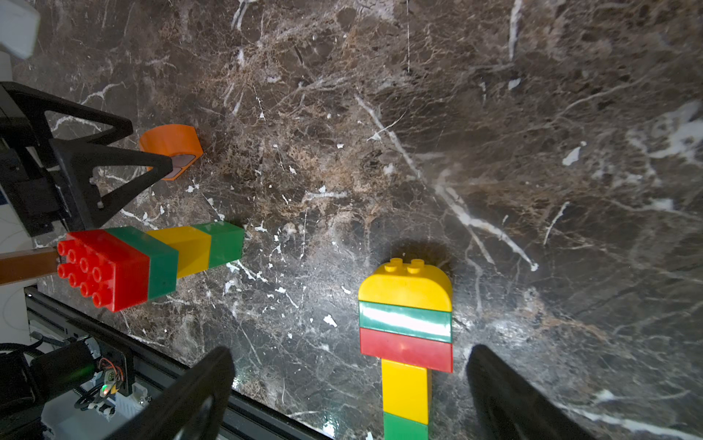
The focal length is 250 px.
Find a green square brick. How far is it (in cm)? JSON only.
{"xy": [162, 254], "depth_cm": 17.8}
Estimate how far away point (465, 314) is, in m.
0.18
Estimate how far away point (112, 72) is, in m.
0.33
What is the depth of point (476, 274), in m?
0.18
